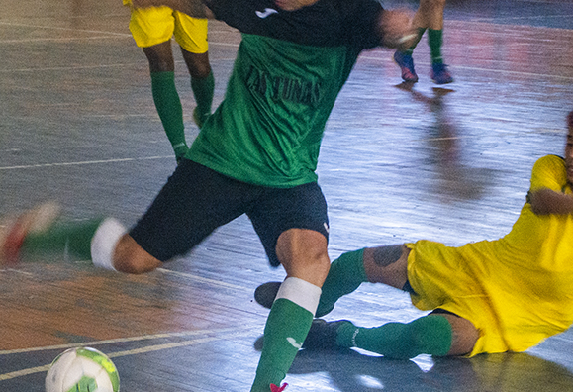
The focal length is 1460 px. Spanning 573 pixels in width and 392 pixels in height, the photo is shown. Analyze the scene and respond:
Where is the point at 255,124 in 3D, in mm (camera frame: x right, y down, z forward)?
(-97, -228, 4627)

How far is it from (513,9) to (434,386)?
49.8 ft

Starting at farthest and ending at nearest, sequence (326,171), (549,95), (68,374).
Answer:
(549,95), (326,171), (68,374)

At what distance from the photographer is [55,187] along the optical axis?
7.99 meters

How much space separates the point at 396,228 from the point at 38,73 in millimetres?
6902

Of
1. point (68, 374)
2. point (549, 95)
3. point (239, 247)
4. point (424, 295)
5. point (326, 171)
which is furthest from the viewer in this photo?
point (549, 95)

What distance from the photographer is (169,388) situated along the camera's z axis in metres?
4.70

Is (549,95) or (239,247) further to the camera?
(549,95)

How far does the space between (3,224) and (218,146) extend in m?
0.80

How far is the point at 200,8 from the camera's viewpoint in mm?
4697

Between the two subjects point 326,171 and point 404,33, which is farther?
point 326,171

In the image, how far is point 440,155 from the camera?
8.82m

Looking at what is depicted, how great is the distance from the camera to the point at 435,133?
968 centimetres

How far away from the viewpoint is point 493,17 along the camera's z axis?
18.2 m

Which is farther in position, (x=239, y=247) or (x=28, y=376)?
(x=239, y=247)

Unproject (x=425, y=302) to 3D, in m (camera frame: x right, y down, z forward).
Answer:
(0.49, 0.38, 5.17)

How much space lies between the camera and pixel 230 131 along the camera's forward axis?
4656mm

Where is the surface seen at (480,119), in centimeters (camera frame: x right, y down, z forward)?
(137, -54, 1026)

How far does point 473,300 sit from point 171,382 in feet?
3.53

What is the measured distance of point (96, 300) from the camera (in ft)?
18.9

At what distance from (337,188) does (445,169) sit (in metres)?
0.81

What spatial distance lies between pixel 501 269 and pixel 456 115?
218 inches

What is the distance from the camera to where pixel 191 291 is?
5887 mm
